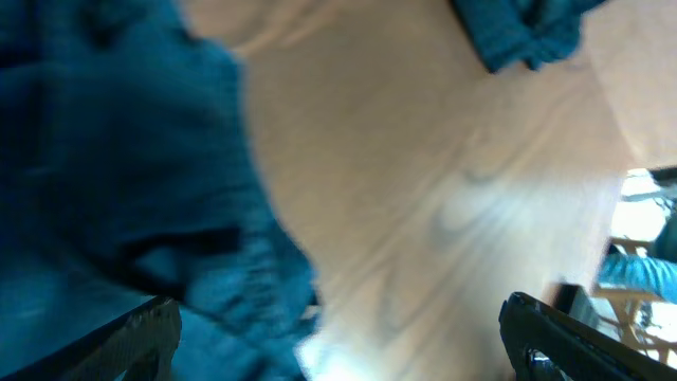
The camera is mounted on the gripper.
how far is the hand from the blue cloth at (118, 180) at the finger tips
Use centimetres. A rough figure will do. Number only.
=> 12
